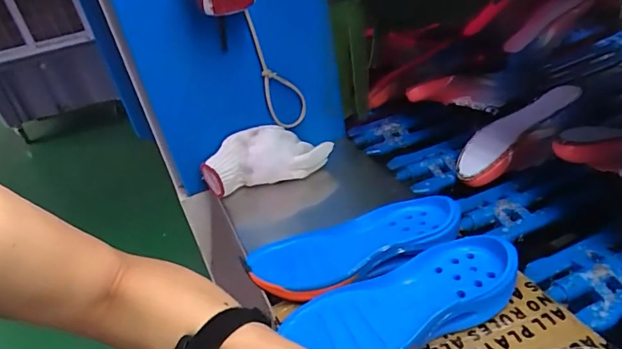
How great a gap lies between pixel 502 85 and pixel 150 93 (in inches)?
22.66

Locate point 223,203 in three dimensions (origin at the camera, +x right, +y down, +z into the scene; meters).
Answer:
(-0.129, 0.042, 0.668)

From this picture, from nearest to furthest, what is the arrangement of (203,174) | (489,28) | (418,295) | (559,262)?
(418,295), (559,262), (203,174), (489,28)

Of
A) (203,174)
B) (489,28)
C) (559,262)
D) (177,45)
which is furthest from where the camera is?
(489,28)

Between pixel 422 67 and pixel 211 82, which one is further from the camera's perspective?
pixel 422 67

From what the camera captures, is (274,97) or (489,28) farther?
(489,28)

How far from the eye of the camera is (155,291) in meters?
0.33

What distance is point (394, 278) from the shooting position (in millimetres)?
455

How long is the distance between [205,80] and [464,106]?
0.44m

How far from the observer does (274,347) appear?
302 mm

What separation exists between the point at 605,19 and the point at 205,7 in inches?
38.82

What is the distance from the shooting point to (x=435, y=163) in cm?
70.7

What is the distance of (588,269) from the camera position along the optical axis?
49.2cm

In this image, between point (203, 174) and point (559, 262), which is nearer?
point (559, 262)

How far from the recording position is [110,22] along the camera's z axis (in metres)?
0.59

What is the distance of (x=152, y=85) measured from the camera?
0.62m

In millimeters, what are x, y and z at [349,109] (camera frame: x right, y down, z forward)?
(69, -118, 825)

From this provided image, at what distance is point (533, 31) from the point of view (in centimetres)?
95.1

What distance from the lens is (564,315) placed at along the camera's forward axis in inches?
16.44

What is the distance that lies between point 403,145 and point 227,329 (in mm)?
548

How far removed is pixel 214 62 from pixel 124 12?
0.411 ft

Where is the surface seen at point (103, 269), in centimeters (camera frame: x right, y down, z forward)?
(-14.6, 6.7, 32.0)

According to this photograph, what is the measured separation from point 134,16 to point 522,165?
568mm
